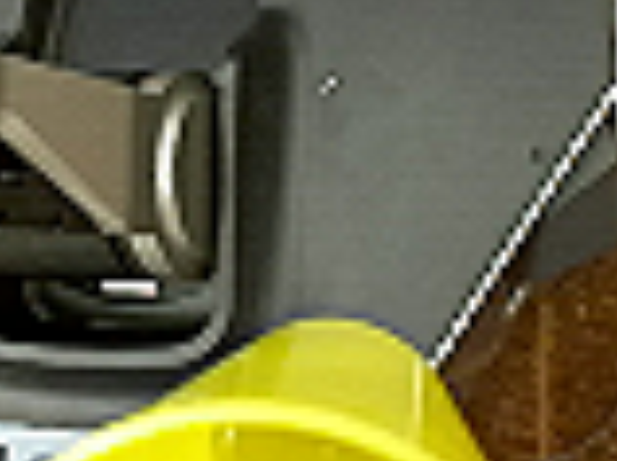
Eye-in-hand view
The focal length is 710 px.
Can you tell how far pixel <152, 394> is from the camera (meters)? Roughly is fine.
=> 0.46 m
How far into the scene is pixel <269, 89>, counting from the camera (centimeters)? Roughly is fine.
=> 45 cm
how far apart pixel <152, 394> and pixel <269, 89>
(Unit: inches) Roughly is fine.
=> 8 in
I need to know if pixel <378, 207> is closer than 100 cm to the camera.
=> yes
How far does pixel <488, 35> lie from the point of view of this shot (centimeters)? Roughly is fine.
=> 41 cm
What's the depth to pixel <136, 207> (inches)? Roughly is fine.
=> 14 in
